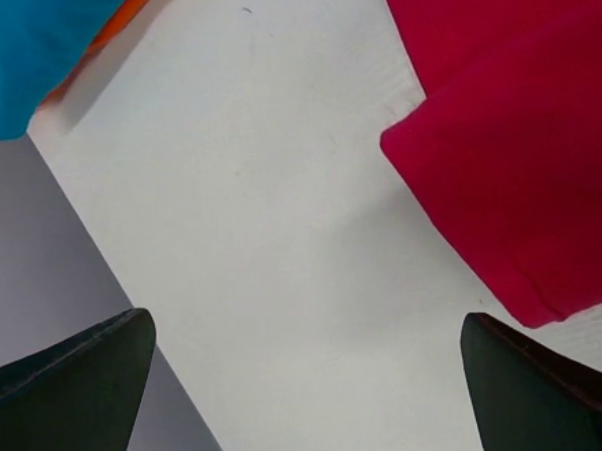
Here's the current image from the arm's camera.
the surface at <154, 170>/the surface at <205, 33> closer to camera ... the surface at <205, 33>
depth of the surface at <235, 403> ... 0.329 m
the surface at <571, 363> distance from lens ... 0.097 m
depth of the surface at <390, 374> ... 0.251 m
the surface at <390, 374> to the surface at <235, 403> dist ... 0.121 m
